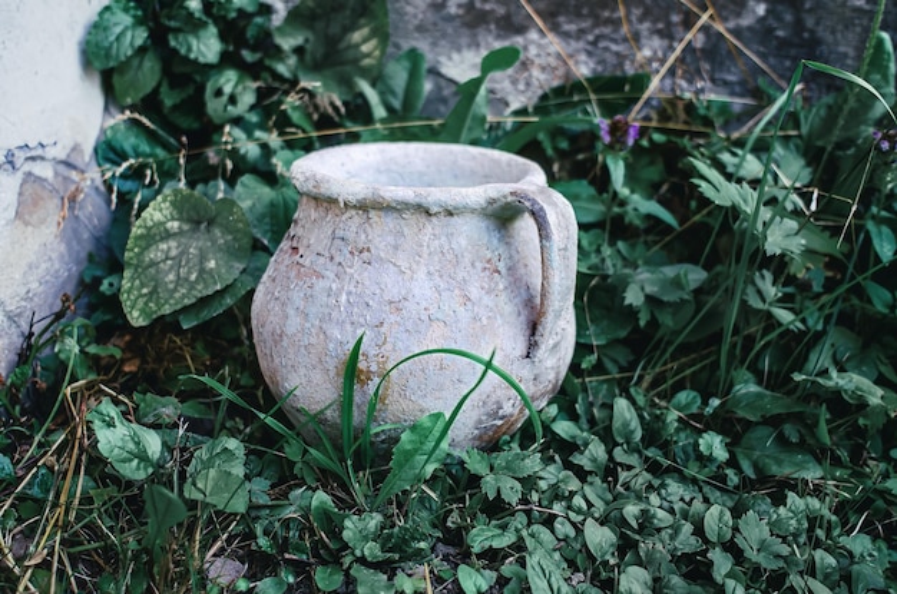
Input: Give an estimate of the overall length of the pot handle. Answer in centimetres. Roughly is fine.
Output: 11
Input: If you measured the wide jug mouth with a tape, what would you get along its longest side (centimetres)? Roughly is fine.
Output: 19
Input: need width of the ceramic jug
Answer in centimetres. Roughly is fine.
Output: 21
Input: Depth check: which is nearer the camera, the wide jug mouth or the ceramic jug?
Output: ceramic jug
